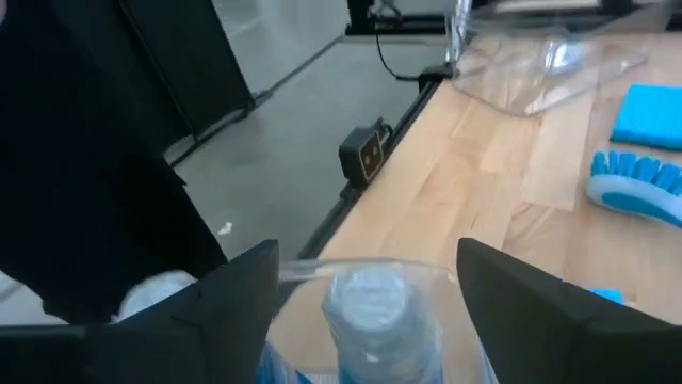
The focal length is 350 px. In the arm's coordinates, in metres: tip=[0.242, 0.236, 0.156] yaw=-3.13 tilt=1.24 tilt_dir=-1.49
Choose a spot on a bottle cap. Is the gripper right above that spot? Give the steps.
Bottle cap: at (363, 297)
Spot straight below the gripper: (372, 259)
Gap right in the image ≈ -0.004 m
Gap up in the image ≈ -0.013 m
Image right, in the arm's axes = (cos(yaw), sin(yaw)) = (cos(-3.13), sin(-3.13)) = (-1.000, -0.012)
Image up, in the arm's axes = (-sin(yaw), cos(yaw)) = (0.012, -1.000)
Move = gap right × image right + gap up × image up = -0.004 × (-1.000, -0.012) + (-0.013) × (0.012, -1.000) = (0.004, 0.013) m
Target = tip + move = (0.242, 0.236) + (0.004, 0.013) = (0.246, 0.249) m
Distance to move = √(0.004² + 0.013²) = 0.014 m
Lined up (within 0.02 m)? 0.014 < 0.02, so yes
